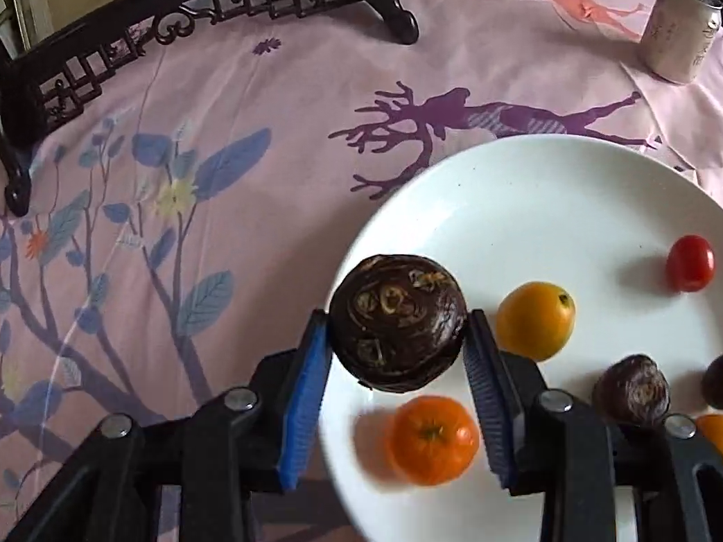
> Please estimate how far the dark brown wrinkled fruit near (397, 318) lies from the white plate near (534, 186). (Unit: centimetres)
15.2
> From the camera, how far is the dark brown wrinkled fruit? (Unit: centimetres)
10.8
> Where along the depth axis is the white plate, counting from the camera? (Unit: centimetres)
23.2
